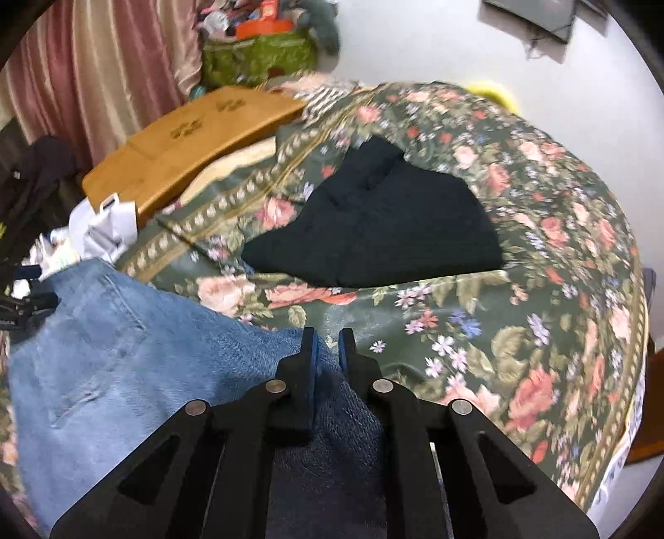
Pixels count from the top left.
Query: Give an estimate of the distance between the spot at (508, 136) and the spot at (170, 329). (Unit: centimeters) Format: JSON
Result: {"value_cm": 59.9}
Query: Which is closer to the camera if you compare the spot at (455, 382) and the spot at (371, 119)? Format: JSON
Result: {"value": "spot at (455, 382)"}
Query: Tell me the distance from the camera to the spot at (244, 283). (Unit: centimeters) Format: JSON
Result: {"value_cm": 24.8}
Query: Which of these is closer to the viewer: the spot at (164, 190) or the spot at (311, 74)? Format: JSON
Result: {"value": "spot at (164, 190)"}
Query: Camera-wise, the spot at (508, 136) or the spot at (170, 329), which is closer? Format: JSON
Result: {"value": "spot at (170, 329)"}
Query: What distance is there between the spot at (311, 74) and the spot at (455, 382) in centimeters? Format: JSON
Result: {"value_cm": 96.6}
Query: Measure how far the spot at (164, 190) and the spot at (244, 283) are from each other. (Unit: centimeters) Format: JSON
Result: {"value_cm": 25.6}
